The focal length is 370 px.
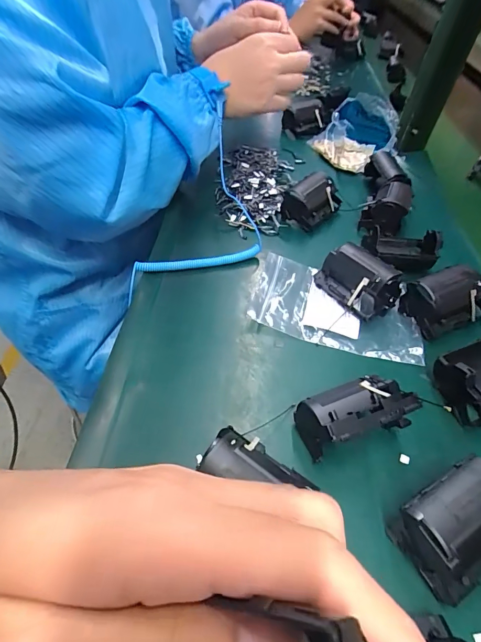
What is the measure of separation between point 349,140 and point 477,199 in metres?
0.228

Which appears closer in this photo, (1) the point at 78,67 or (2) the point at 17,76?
(2) the point at 17,76

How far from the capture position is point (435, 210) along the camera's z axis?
57.9 centimetres

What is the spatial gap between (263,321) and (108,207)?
0.574 feet

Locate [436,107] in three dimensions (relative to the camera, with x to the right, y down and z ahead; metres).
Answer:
(0.283, -0.309, 0.531)

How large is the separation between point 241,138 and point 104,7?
0.311 metres

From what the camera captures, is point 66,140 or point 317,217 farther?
point 317,217

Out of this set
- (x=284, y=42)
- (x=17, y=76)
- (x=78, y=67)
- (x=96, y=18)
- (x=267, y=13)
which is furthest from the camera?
(x=267, y=13)

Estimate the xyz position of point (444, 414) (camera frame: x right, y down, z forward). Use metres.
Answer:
(0.157, 0.072, 0.282)

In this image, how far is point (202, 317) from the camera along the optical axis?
0.340 m

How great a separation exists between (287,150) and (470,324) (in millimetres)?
392

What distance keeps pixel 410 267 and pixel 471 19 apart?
316 mm

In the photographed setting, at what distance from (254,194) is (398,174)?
0.614ft

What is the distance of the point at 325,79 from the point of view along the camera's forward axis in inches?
34.30

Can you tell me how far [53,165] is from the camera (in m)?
0.301

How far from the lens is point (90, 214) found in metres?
0.330

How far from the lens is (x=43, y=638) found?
73 mm

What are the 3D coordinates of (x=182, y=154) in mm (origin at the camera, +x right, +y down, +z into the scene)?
(-65, -184, 406)

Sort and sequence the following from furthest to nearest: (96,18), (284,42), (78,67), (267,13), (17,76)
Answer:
1. (267,13)
2. (284,42)
3. (96,18)
4. (78,67)
5. (17,76)

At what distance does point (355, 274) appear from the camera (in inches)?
13.42

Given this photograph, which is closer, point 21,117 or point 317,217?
point 21,117

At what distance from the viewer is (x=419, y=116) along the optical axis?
1.778ft

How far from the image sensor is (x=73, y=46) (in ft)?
0.950
